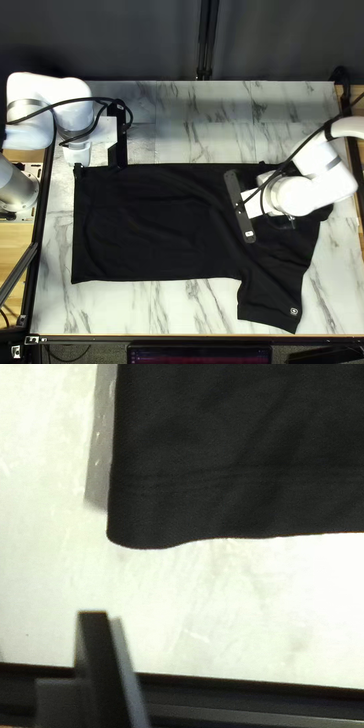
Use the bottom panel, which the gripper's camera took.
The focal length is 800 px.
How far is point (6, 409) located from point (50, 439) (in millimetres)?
17

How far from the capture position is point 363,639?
1.099 ft

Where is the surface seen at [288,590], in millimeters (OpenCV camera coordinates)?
(38, 17, 316)

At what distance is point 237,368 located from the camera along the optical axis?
0.838 ft

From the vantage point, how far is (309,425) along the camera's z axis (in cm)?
27.1

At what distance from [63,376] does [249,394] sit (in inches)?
2.18

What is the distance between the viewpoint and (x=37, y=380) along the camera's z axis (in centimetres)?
25.4

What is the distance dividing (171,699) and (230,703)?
0.025 metres

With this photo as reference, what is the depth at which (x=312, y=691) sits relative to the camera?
0.349 meters

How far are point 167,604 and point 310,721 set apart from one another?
3.26 inches

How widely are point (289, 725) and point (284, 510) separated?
0.348 ft

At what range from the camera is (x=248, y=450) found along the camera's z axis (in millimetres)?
271

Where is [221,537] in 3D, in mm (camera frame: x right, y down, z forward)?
(12, -3, 287)

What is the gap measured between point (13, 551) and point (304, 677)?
0.430 ft

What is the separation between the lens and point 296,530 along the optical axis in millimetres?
290

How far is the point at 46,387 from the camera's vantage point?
0.840 feet

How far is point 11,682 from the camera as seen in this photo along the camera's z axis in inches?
12.46

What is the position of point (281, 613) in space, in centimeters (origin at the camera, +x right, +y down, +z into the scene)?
(3.6, 2.6, 32.2)
